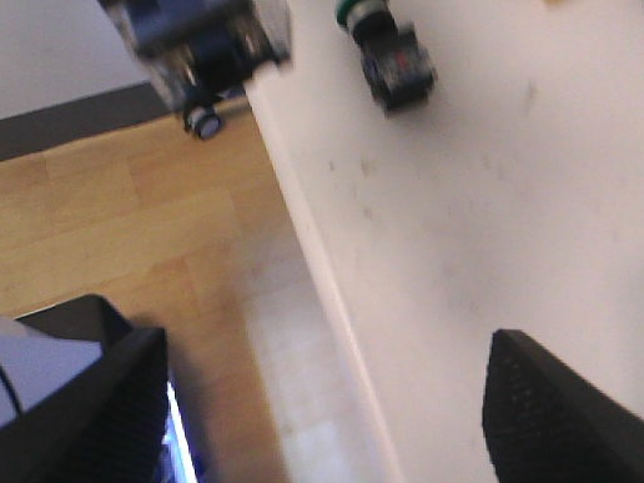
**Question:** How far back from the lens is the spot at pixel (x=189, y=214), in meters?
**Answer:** About 1.134 m

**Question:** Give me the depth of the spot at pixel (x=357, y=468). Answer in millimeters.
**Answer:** About 975 mm

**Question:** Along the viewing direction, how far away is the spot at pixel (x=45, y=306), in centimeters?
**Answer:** About 106.5 cm

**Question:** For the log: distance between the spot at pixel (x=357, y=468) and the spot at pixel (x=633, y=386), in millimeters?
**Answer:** About 704 mm

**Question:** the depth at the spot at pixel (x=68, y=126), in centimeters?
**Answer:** About 113.9 cm

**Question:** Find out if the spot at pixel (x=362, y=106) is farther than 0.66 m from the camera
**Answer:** No

